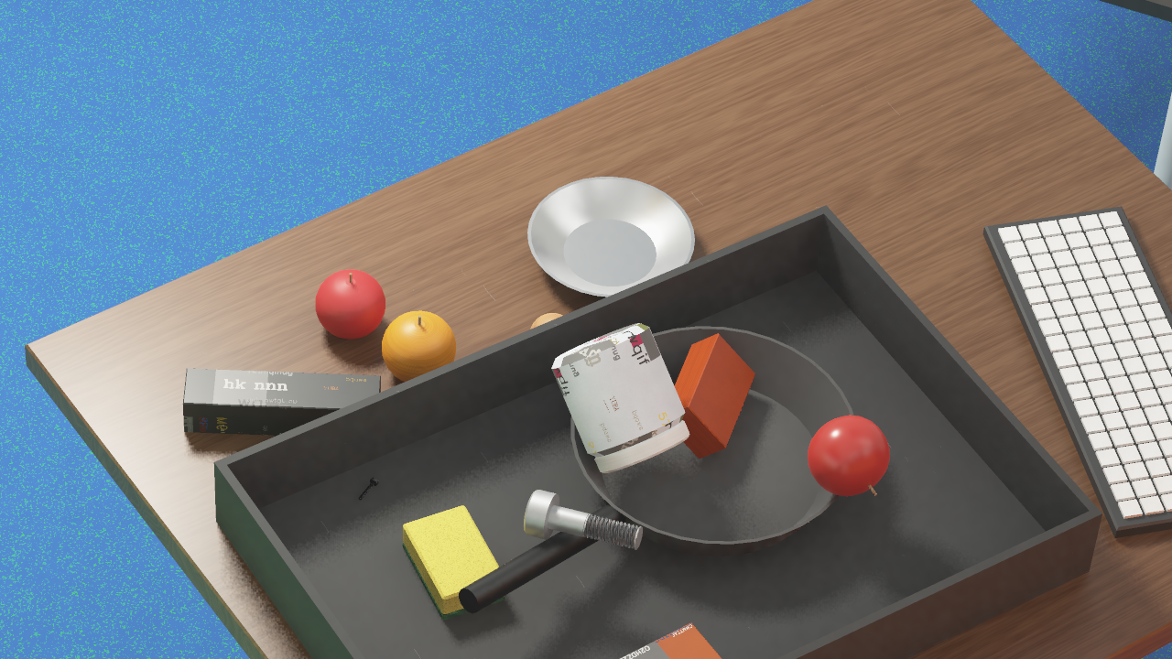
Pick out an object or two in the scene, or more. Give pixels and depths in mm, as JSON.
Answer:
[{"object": "block", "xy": [712, 394], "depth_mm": 3207}, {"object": "jar", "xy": [621, 397], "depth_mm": 3114}]

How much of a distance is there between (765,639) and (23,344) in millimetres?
1261

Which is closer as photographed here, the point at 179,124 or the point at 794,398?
the point at 794,398

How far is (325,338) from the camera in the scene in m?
3.302

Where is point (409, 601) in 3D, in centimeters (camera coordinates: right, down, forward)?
(-14.3, 22.1, 310.7)

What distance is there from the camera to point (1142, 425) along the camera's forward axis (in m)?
3.261

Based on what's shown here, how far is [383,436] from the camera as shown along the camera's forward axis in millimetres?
3192

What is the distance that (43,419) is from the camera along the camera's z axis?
13.189 ft

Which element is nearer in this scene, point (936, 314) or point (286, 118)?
point (936, 314)

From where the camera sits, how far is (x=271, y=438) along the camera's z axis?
3.123 meters

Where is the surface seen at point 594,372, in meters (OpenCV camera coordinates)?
(0.007, 0.035, 3.114)

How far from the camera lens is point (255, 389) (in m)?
3.208

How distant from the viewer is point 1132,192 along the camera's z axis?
3.470m

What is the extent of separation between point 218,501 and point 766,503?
45.4 cm

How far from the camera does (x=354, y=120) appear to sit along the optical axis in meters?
4.345

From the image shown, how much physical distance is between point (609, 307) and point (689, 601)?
0.278 meters

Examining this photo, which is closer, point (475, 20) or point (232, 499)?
point (232, 499)

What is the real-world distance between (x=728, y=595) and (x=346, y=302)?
0.421 meters
